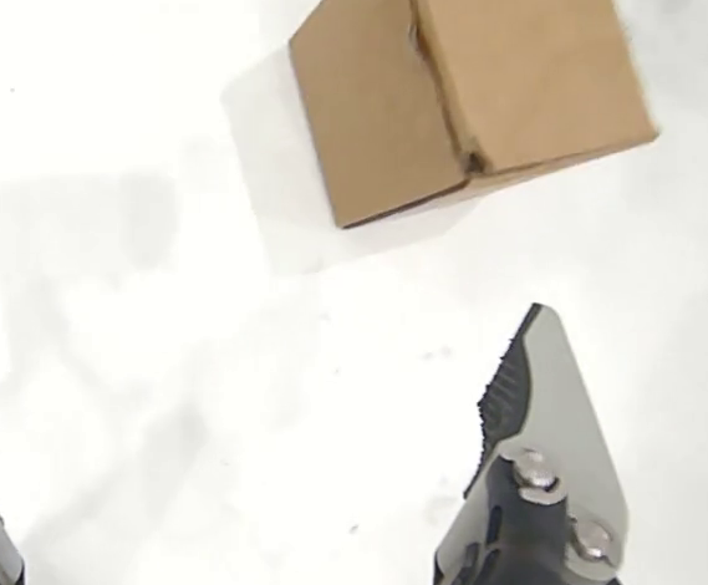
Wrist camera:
What's nearer the camera in this picture, the brown carton at (475, 69) or the point at (255, 90)?
brown carton at (475, 69)
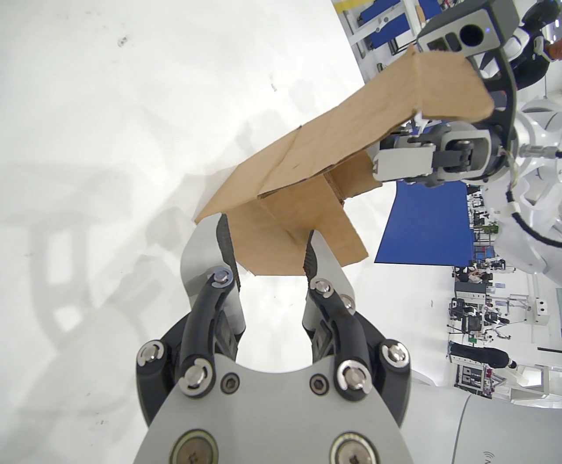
What's nearer the camera in this picture, the point at (376, 300) or the point at (161, 12)?
point at (161, 12)
